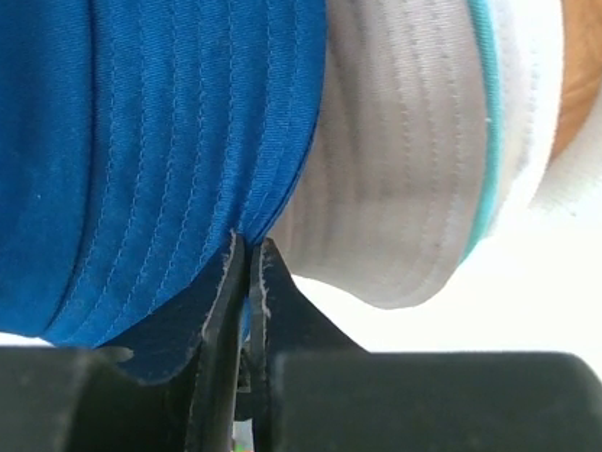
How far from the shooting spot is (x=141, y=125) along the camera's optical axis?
0.140 m

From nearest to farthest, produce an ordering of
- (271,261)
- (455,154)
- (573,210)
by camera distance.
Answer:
(271,261)
(455,154)
(573,210)

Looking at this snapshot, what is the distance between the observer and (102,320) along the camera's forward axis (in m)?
0.162

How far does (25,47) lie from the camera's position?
0.135m

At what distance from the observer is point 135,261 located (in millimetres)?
154

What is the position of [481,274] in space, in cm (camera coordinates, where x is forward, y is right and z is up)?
(30.8, 9.5, -2.5)

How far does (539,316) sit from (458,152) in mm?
163

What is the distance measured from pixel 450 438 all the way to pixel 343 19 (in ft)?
0.394

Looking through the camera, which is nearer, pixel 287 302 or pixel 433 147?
pixel 287 302

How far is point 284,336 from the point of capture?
3.30 inches

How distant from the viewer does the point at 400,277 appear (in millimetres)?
173

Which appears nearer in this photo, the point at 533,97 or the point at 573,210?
the point at 533,97

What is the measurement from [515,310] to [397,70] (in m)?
0.193

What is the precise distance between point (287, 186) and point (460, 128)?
0.046 meters

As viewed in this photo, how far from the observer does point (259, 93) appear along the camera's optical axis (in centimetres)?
13.4

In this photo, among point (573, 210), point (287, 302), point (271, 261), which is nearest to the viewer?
point (287, 302)

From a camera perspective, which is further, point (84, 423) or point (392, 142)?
point (392, 142)

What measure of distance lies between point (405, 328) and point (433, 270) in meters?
0.236

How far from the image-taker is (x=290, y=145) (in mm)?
137

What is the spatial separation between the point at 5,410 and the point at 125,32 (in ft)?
0.389

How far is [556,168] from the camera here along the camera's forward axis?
9.62 inches

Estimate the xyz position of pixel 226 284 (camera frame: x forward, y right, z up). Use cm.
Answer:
(10.7, -1.4, -1.1)

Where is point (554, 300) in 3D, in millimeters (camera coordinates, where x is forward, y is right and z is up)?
(265, 115, -34)
